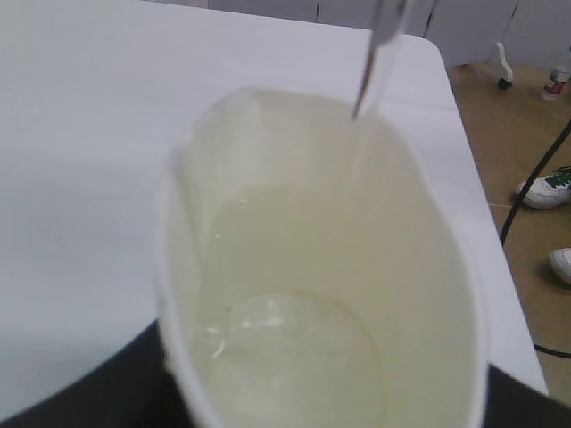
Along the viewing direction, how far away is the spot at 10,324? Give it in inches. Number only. 8.0
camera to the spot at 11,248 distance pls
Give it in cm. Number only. 23.2
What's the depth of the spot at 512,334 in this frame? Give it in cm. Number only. 22.2
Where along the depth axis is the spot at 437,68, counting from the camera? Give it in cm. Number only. 41.4
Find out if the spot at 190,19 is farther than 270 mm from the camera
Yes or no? yes
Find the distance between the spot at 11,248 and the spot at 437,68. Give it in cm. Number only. 37.1
